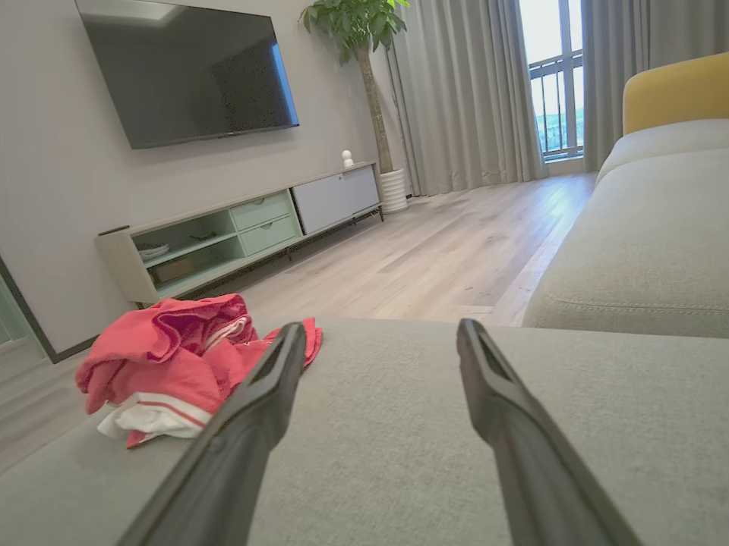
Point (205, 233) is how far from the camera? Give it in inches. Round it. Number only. 89
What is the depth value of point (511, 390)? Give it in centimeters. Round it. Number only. 8
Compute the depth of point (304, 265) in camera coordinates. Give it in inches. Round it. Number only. 95
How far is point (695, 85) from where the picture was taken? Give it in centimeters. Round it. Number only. 194
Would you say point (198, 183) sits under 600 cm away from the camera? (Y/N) Y
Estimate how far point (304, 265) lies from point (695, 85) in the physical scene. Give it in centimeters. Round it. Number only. 239
